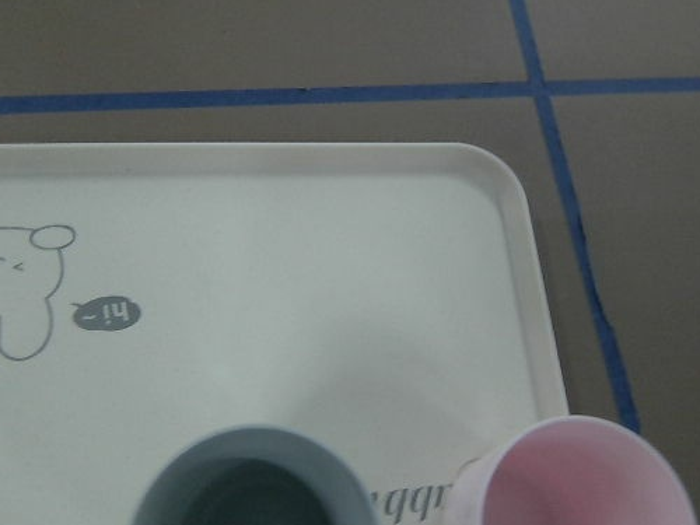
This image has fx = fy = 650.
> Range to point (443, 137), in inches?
The z-distance from the camera to point (443, 137) is 13.9 inches.
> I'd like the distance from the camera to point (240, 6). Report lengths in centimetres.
From the lens, point (240, 6) is about 36.6 centimetres away.
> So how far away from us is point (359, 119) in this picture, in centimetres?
Point (359, 119) sits 35.0 centimetres from the camera.
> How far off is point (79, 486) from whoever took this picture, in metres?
The depth of point (79, 486) is 0.270 metres.
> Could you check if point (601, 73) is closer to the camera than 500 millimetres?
Yes.
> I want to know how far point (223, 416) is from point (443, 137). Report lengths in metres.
Point (443, 137) lies at a distance from point (223, 416) of about 0.184 metres.
